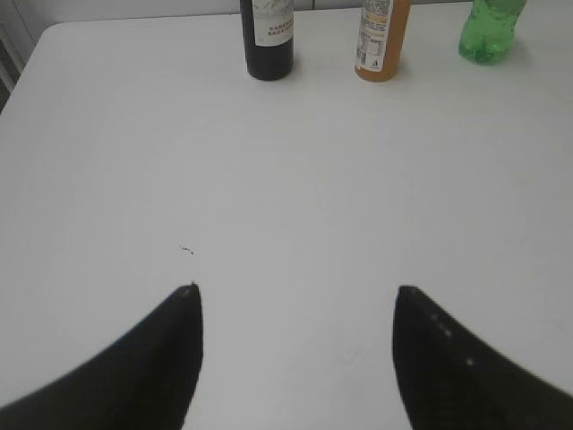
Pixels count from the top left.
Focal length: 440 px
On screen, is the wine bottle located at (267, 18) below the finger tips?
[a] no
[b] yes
[a]
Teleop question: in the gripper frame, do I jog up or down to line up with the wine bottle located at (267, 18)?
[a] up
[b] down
[a]
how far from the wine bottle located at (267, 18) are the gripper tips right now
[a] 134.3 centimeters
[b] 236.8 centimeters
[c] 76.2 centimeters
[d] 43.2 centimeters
[d]
